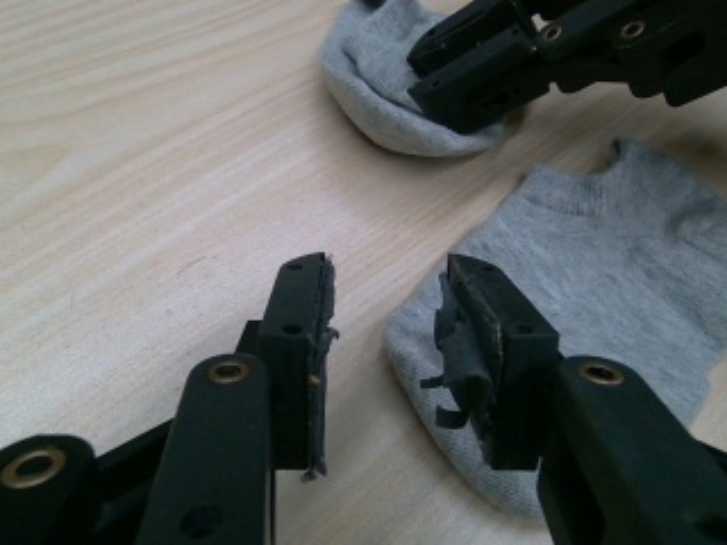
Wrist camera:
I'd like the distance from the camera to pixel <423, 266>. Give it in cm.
15.3 centimeters
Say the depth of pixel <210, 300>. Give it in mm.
134 millimeters
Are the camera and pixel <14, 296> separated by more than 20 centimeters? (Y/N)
N
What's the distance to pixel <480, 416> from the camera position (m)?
0.076 meters
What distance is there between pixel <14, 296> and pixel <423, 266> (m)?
0.113 meters
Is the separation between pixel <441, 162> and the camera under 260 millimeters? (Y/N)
Y
